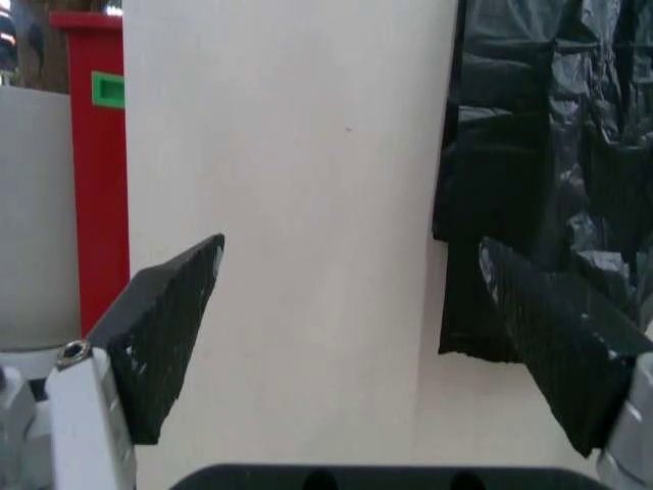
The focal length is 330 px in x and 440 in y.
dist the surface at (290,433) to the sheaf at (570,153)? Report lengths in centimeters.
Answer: 44.5 cm
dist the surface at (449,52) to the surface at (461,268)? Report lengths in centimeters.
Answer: 19.2 cm
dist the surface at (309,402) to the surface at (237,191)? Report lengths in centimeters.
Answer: 24.4 cm
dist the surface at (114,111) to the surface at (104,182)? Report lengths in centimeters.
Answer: 9.4 cm
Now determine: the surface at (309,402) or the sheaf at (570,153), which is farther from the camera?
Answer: The surface at (309,402)
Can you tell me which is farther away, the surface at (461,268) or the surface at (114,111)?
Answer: The surface at (114,111)
